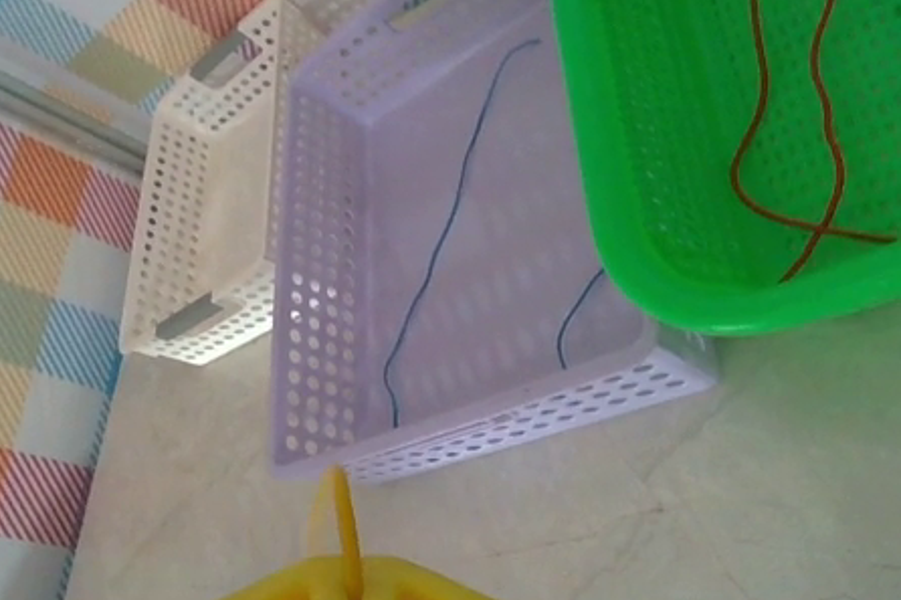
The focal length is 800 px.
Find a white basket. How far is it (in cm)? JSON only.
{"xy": [215, 308], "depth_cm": 60.9}
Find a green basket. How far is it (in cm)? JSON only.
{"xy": [649, 5], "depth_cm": 42.9}
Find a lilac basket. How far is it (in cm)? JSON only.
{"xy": [384, 108], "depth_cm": 64.7}
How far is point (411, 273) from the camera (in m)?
0.56
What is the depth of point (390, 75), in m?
0.62
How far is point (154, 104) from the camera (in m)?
0.90
